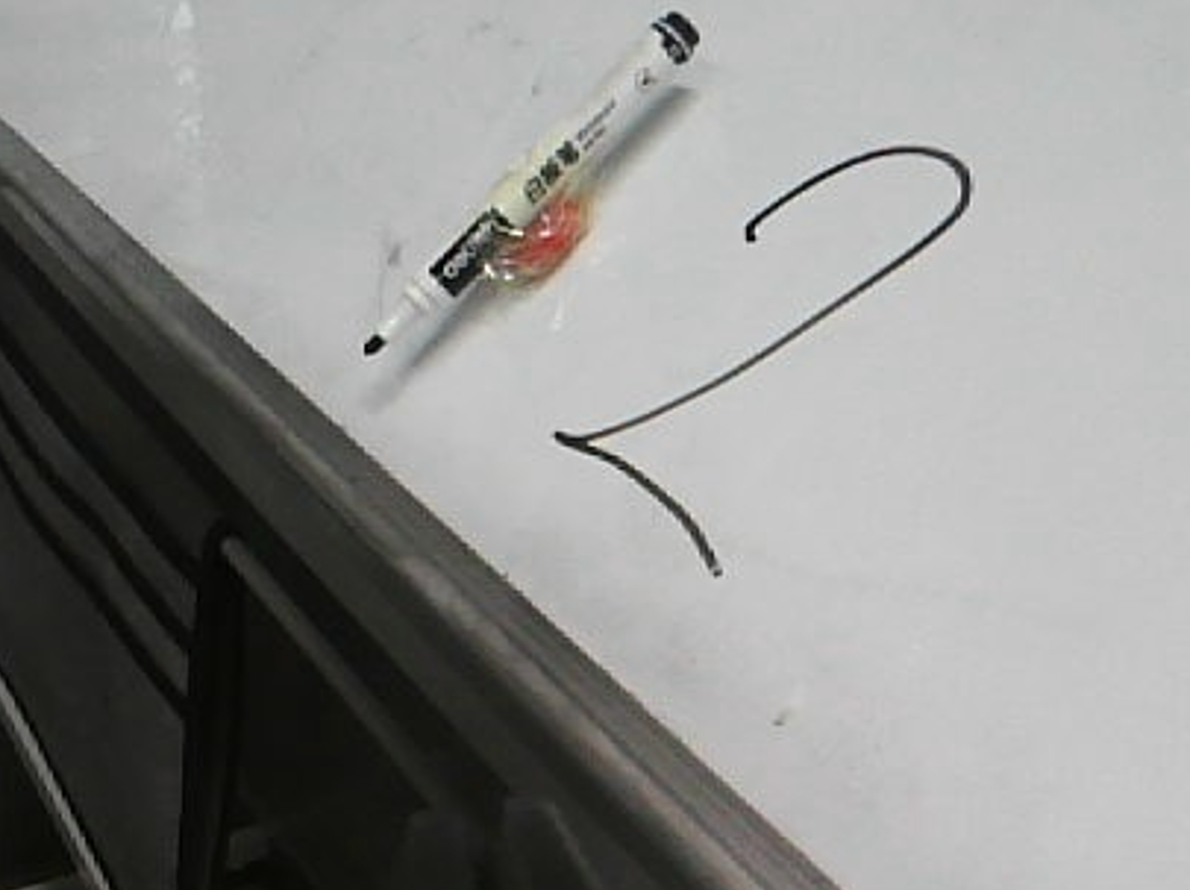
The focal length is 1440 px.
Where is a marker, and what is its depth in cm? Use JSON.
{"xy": [633, 86], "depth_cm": 43.6}
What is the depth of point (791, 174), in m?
0.410
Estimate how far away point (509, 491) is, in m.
0.410
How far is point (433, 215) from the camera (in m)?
0.494
